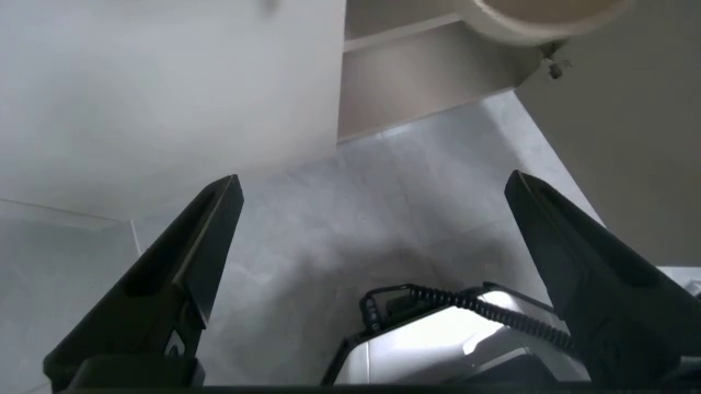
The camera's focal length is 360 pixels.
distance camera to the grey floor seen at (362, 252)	0.76m
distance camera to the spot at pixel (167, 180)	0.52m
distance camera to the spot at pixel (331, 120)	0.52m
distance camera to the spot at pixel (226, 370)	0.71m
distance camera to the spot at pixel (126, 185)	0.48m
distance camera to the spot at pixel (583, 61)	0.57m
